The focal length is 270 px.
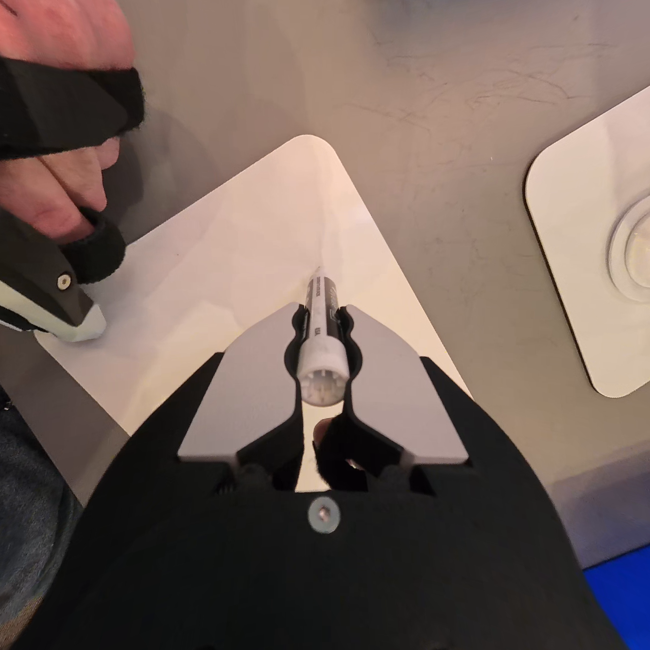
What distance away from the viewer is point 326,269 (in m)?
0.196

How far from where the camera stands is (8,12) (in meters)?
0.073

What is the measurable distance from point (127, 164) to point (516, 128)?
26.6 centimetres

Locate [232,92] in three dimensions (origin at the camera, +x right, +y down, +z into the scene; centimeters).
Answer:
(-5.8, -14.5, 17.0)

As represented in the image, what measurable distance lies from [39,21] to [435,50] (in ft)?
0.688

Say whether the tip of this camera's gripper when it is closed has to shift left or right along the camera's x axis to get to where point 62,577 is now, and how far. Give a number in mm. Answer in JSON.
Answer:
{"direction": "left", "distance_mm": 43}

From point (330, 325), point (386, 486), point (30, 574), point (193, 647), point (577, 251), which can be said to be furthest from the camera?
point (30, 574)

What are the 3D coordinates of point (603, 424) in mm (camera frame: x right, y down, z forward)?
(262, 93, 256)

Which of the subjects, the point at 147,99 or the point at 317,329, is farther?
the point at 147,99

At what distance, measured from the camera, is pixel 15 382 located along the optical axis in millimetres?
182

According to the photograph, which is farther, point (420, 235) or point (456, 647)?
point (420, 235)

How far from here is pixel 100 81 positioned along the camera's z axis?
10.0cm

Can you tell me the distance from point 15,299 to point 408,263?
8.39 inches

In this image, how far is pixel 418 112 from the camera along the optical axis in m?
0.187

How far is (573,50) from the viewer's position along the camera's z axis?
194 mm

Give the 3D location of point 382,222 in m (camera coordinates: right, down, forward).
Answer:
(0.041, -0.073, 0.196)

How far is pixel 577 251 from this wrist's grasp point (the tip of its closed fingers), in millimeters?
222

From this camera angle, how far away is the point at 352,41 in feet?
0.571

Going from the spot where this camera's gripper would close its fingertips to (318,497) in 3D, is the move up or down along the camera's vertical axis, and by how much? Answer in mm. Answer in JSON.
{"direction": "down", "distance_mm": 41}

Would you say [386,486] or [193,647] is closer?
[193,647]

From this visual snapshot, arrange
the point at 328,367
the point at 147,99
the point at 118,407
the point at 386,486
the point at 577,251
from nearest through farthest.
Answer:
the point at 386,486, the point at 328,367, the point at 147,99, the point at 118,407, the point at 577,251

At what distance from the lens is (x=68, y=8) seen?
8.4cm

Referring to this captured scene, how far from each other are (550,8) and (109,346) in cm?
37.9

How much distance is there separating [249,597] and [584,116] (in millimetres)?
326

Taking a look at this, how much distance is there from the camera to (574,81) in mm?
198

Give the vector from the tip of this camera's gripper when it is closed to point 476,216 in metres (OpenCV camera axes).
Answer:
(0.115, -0.073, 0.061)
